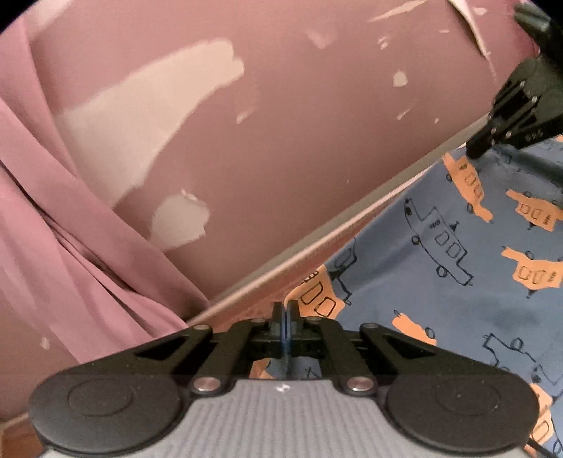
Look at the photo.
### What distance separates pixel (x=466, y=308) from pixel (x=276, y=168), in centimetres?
25.4 centimeters

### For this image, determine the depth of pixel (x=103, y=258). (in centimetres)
22.2 centimeters

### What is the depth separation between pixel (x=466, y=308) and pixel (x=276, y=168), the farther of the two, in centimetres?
16.2 centimeters

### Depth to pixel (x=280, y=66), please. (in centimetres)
25.6 centimeters

